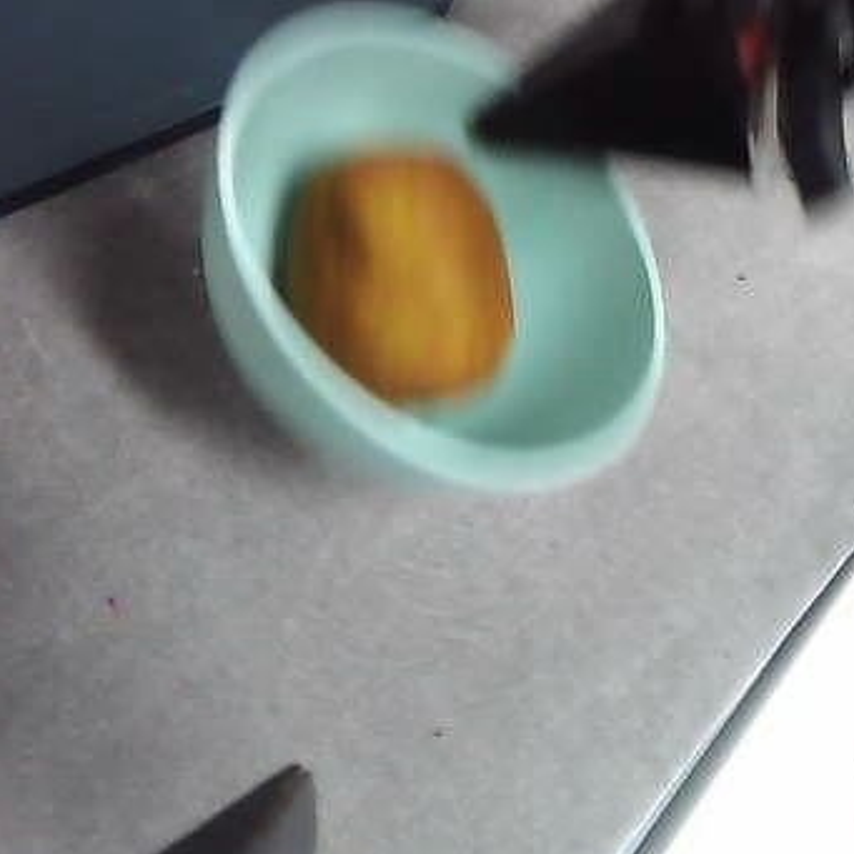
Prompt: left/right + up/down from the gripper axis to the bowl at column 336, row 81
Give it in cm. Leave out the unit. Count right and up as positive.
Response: -6.9, 7.4

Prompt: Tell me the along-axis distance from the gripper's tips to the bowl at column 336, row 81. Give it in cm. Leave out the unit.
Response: 21.9

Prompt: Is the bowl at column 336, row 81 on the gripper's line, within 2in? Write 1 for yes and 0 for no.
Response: 0

